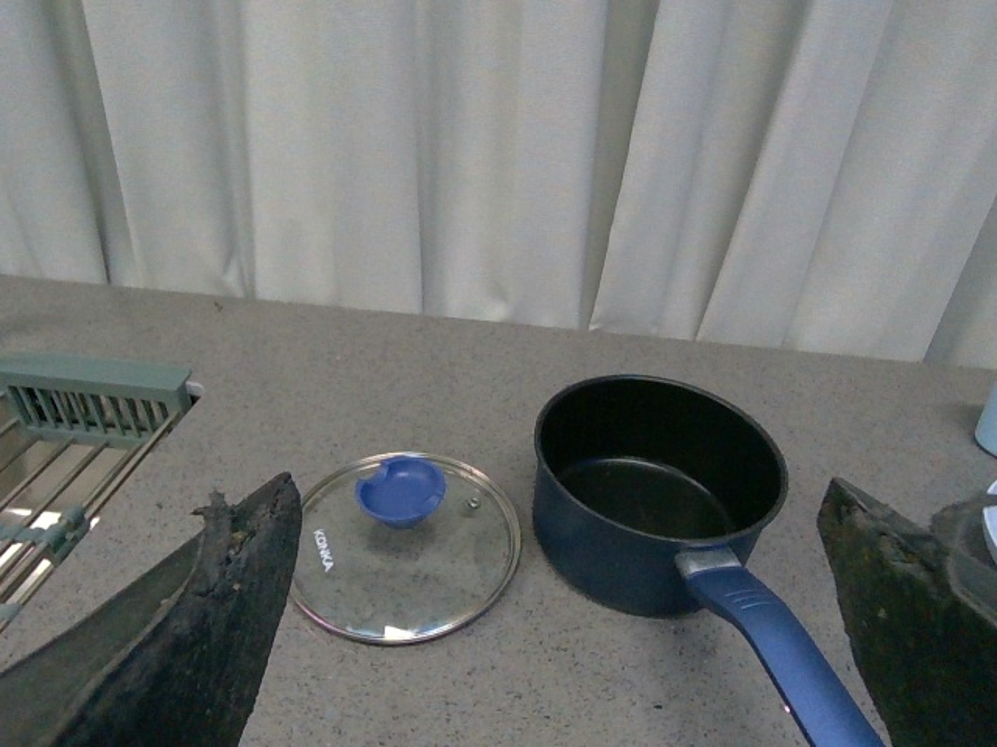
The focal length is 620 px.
fingertips—the pot seen at 662,483 distance in cm?
=> roughly 42.9 centimetres
